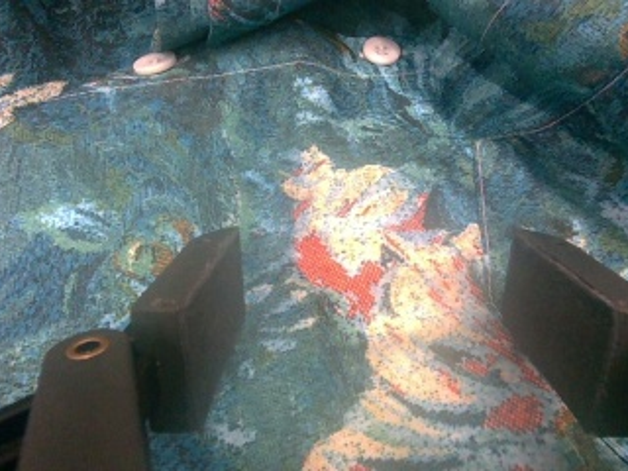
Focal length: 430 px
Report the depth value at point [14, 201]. From the lens, point [14, 201] is about 0.120 m away.
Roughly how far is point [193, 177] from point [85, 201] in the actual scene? Point [193, 177] and point [85, 201] sit about 0.029 m from each other.
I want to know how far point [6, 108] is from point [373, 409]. The estimated distance from point [373, 409] to point [6, 108] is 0.140 m.
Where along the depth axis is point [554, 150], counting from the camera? Measured from the camera, point [554, 150] is 0.116 m away.
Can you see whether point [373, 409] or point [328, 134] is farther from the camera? In terms of distance to the camera, between point [373, 409] and point [328, 134] the larger belongs to point [328, 134].
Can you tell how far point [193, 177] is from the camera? Measured from the camera, point [193, 177] is 0.121 m away.
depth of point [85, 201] Point [85, 201] appears at a camera distance of 0.118 m.
